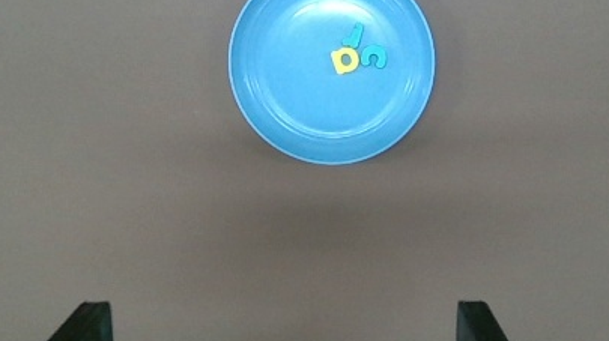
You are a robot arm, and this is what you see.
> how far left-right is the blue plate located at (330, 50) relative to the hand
16 millimetres to the right
